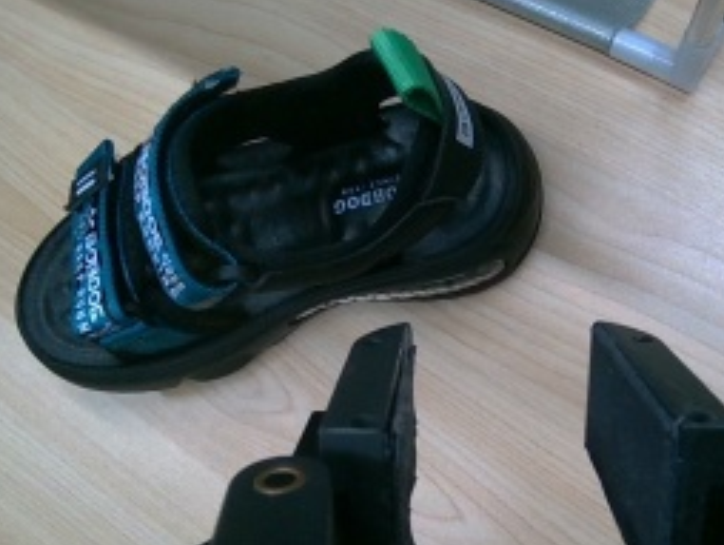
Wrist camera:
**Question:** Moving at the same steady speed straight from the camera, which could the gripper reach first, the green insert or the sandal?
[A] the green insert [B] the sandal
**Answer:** A

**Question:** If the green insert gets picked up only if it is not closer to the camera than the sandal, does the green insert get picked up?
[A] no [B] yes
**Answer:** A

